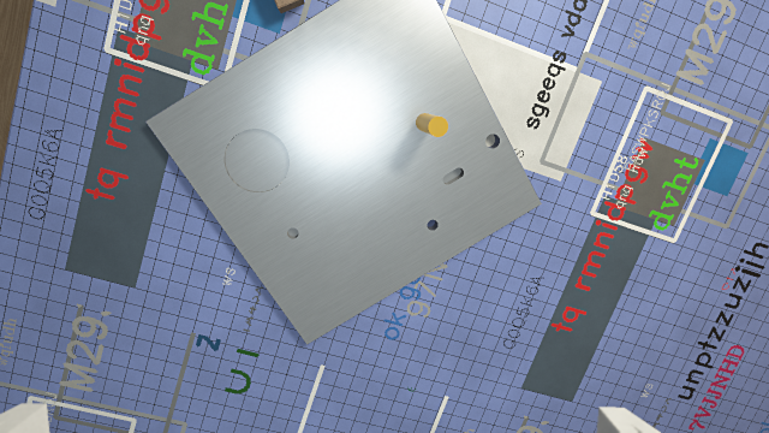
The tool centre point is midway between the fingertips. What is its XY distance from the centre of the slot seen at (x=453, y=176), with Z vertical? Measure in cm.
9 centimeters
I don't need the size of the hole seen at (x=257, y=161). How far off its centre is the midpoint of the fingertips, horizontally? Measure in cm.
5 centimeters
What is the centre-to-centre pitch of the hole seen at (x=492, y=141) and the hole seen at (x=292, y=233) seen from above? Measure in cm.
16 centimeters
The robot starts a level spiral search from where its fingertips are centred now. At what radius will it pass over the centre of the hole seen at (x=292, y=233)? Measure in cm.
5 centimeters
